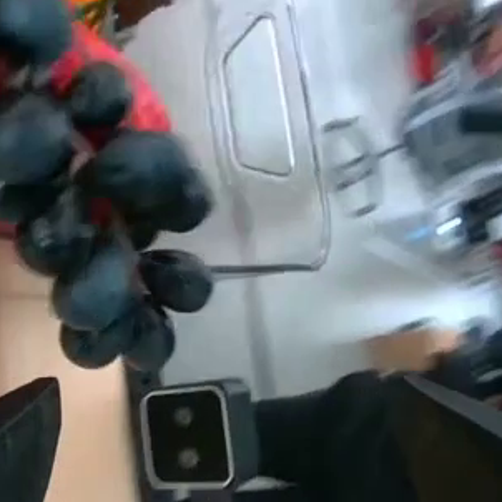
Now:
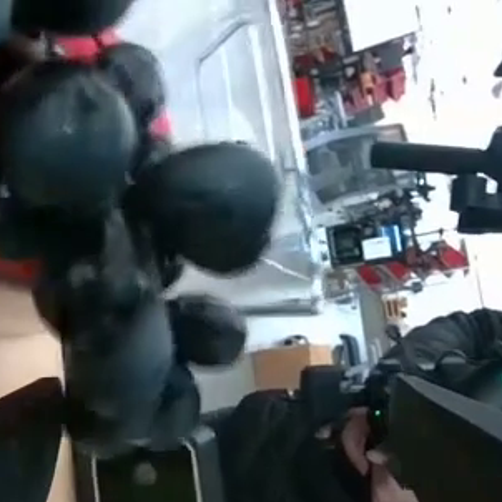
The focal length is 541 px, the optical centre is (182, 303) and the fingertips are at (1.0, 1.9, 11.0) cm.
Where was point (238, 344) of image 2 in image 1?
[208, 294]
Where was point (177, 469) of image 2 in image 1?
[209, 413]
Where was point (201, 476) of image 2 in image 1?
[230, 420]
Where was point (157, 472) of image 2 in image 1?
[193, 415]
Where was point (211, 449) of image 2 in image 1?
[241, 400]
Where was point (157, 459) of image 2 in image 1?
[193, 403]
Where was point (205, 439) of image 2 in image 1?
[236, 391]
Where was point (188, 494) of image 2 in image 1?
[219, 434]
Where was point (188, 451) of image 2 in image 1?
[217, 397]
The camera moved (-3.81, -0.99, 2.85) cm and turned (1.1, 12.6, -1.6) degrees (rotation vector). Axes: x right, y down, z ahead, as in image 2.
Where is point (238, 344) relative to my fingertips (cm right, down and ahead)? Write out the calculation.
Match in image 1: (208, 294)
Lens distortion: small
Without the rotation = (208, 294) rotated by (-1.1, -12.6, 1.6) degrees = (88, 303)
Disparity in x = 88 - 238 = -150 px
Pixels from centre = 88 - 182 = -94 px
Depth = (focal length · move right - pixels from centre · move ahead) / disparity = (541 · (-3.81) - (-94) · 2.85) / (-150) = (-2061.21 - (-267.9)) / (-150) = -1793.31 / (-150) = 12.0 cm
Right of the camera = (x - centre x) · depth / focal length = (238 - 182) · 12.0 / 541 = 1.2 cm
Down from the camera = (y - centre y) · depth / focal length = (344 - 303) · 12.0 / 541 = 0.9 cm
Offset = (right, down, depth) - fingertips = (1.2, 0.9, 12.0) - (1.0, 1.9, 11.0) = (0.2, -1.0, 1.0) cm
Would the fingertips close on that exact spot? maybe
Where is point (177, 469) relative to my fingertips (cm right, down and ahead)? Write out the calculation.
Match in image 1: (209, 413)
Lens distortion: small
Without the rotation = (209, 413) rotated by (-1.1, -12.6, 1.6) degrees = (86, 425)
Disparity in x = 86 - 177 = -91 px
Pixels from centre = 86 - 182 = -96 px
Depth = (focal length · move right - pixels from centre · move ahead) / disparity = (541 · (-3.81) - (-96) · 2.85) / (-91) = (-2061.21 - (-273.6)) / (-91) = -1787.61 / (-91) = 19.6 cm
Right of the camera = (x - centre x) · depth / focal length = (177 - 182) · 19.6 / 541 = -0.2 cm
Down from the camera = (y - centre y) · depth / focal length = (469 - 303) · 19.6 / 541 = 6.0 cm
Offset = (right, down, depth) - fingertips = (-0.2, 6.0, 19.6) - (1.0, 1.9, 11.0) = (-1.2, 4.1, 8.6) cm
Would the fingertips close on that exact spot? no
